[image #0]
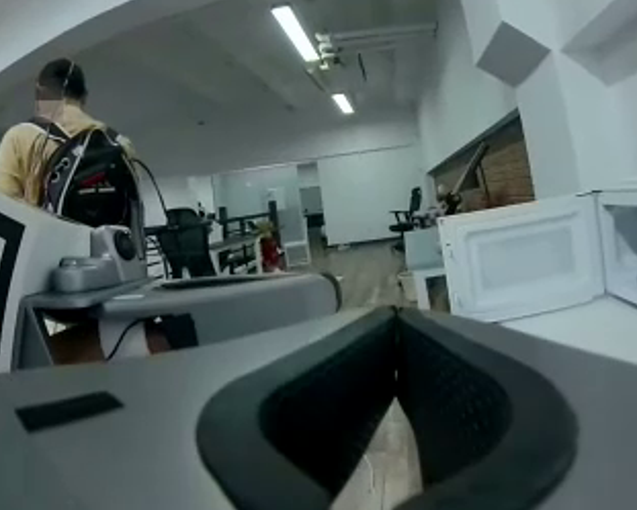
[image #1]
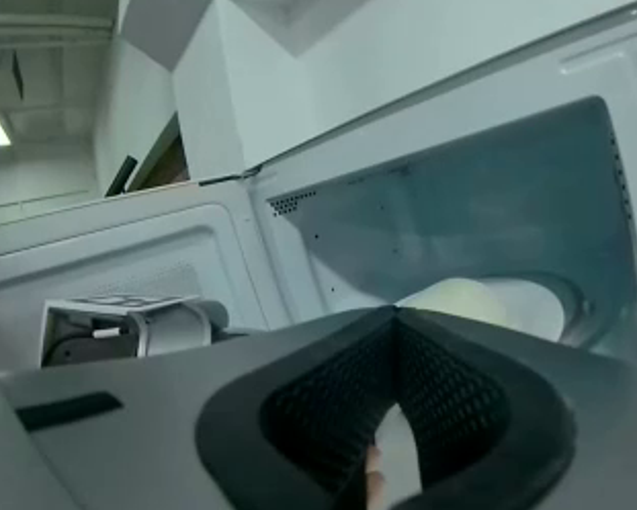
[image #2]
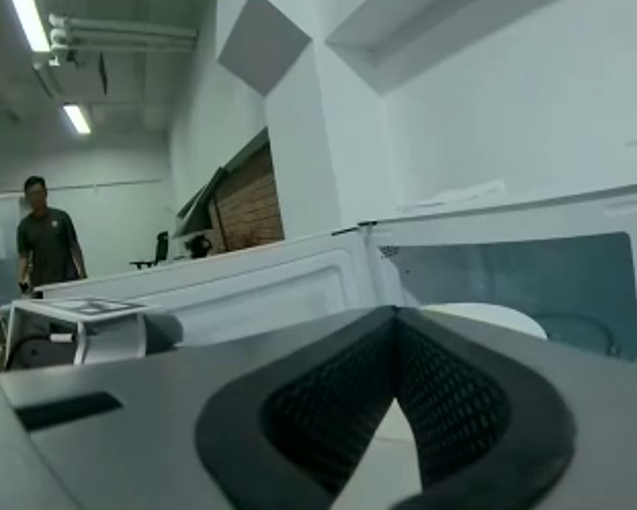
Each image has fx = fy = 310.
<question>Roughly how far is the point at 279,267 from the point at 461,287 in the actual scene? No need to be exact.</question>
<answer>13 inches</answer>
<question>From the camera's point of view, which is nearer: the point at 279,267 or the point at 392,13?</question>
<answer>the point at 279,267</answer>
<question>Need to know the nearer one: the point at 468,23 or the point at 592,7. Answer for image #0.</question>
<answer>the point at 592,7</answer>
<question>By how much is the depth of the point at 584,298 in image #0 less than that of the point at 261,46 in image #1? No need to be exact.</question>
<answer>3 inches</answer>
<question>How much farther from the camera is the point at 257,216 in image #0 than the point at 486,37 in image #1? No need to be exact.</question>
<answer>180 inches</answer>
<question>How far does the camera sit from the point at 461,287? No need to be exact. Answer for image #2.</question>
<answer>20 inches</answer>
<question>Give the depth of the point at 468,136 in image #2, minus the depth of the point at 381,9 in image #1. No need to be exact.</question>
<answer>4 inches</answer>
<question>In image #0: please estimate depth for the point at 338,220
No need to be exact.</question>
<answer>192 inches</answer>
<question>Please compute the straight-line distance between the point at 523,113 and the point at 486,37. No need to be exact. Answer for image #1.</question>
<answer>15 inches</answer>
